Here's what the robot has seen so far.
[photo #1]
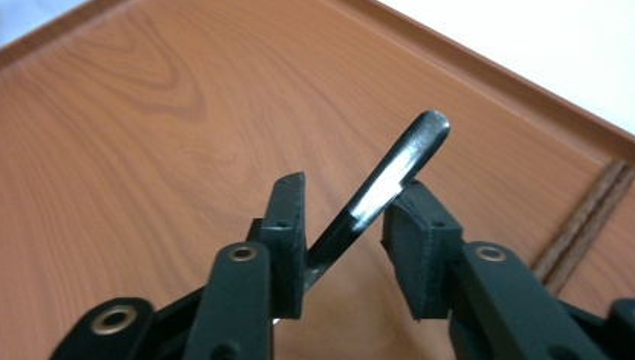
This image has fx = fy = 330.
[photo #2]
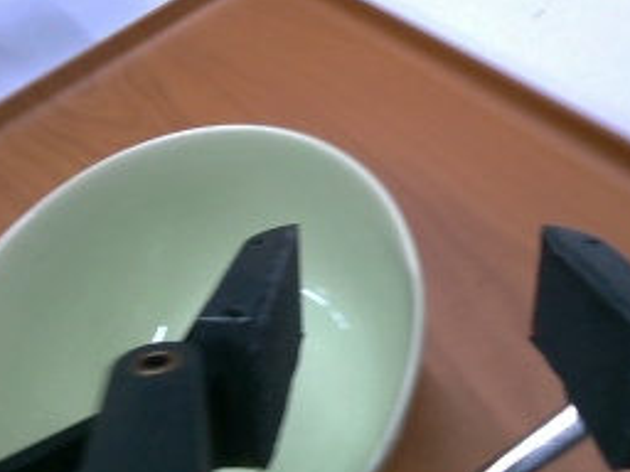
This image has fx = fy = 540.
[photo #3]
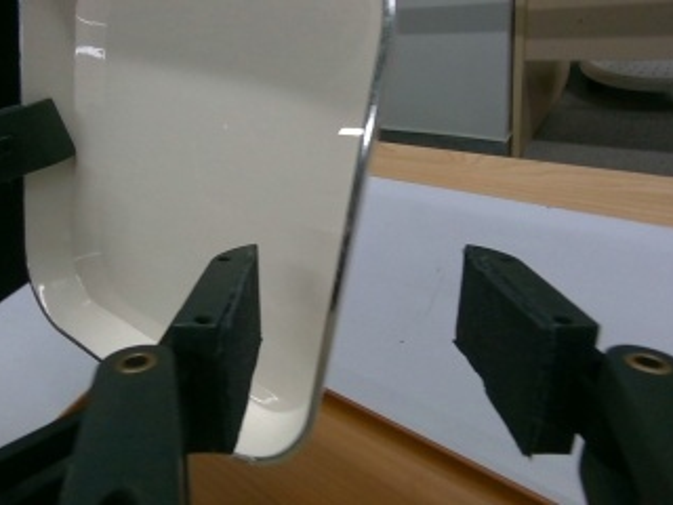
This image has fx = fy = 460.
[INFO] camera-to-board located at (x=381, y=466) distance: 234 millimeters
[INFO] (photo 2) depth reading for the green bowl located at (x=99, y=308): 179 millimeters
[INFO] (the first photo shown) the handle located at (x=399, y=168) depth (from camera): 82 millimeters
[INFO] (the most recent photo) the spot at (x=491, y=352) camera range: 90 millimeters
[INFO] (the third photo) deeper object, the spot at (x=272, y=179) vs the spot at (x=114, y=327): the spot at (x=114, y=327)
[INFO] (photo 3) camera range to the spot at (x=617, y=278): 297 millimeters
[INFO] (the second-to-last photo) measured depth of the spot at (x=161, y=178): 172 millimeters
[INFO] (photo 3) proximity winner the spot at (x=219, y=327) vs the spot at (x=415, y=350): the spot at (x=219, y=327)
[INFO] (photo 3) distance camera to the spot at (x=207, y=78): 157 millimeters
